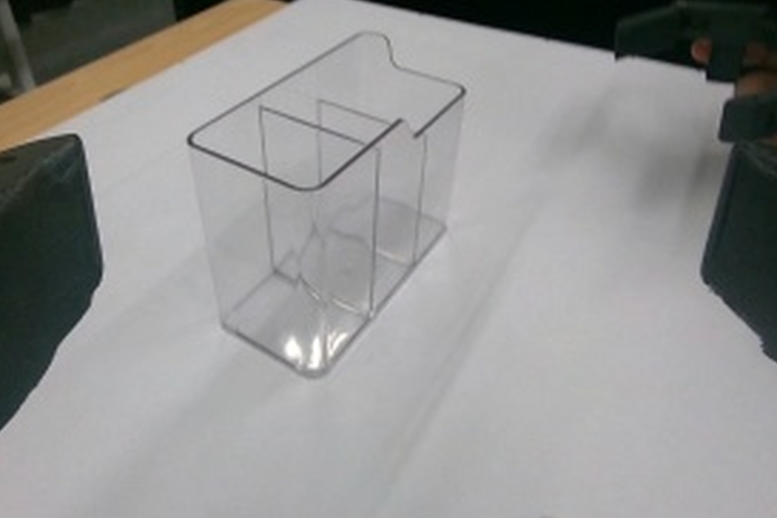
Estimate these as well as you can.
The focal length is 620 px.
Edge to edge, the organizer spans 14.5 centimetres.
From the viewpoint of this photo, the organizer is 22.6 centimetres away.
